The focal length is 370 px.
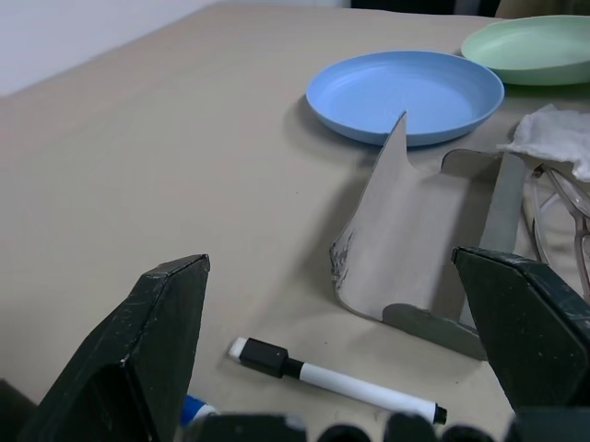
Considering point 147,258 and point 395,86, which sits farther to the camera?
point 395,86

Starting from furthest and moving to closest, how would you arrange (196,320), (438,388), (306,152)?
(306,152) > (438,388) > (196,320)

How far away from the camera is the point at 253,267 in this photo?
0.243 meters

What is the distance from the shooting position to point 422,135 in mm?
300

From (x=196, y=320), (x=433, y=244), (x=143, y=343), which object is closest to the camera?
(x=143, y=343)

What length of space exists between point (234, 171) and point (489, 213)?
0.201m

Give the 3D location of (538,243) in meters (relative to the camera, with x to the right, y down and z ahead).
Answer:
(0.153, 0.013, 0.226)

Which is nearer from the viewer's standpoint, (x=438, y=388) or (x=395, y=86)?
(x=438, y=388)

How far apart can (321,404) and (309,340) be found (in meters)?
0.036

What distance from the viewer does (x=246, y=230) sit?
0.268 metres

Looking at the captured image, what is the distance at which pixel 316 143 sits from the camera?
0.337 meters

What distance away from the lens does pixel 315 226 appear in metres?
0.265

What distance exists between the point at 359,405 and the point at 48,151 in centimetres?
37.8

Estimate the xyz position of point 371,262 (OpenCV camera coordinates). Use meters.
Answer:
(0.049, 0.025, 0.235)

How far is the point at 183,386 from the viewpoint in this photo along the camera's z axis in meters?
0.080

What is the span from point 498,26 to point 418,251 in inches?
16.20

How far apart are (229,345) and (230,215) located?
0.356 ft

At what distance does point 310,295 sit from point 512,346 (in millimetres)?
153

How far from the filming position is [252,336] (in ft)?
0.681

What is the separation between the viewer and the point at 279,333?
8.19 inches

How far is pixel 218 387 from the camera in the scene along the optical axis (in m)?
0.189

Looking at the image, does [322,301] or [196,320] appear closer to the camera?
[196,320]

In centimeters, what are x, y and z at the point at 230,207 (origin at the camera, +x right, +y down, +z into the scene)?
(-5.1, -1.2, 28.7)
